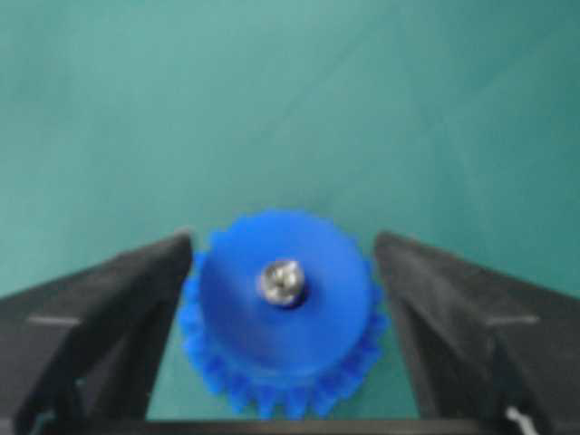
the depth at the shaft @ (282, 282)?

16.1 cm.

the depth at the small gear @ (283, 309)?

16.4 cm.

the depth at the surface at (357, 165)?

23.5 cm.

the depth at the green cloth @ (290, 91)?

24.8 cm.

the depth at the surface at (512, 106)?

25.2 cm.

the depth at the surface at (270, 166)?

23.2 cm.

